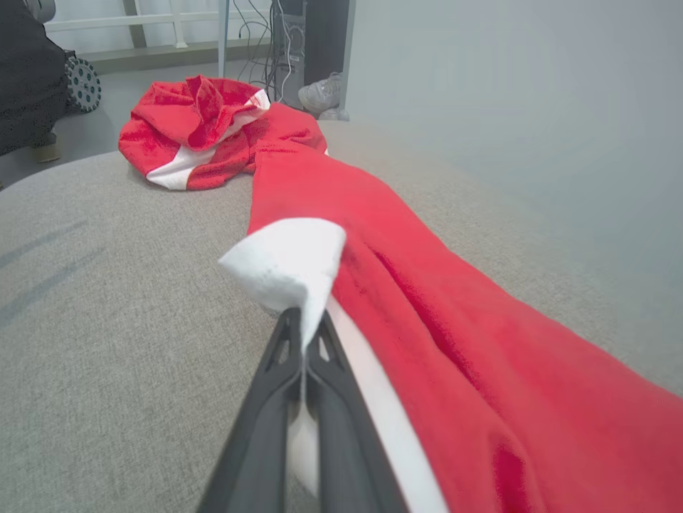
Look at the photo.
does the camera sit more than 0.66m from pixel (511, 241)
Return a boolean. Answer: False
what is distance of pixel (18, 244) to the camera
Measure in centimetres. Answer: 24.4cm.
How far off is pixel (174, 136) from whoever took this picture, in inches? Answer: 11.6in.
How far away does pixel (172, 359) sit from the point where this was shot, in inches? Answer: 6.8in.
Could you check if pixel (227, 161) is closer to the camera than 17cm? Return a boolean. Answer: False
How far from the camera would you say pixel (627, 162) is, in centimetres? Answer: 51.9cm.
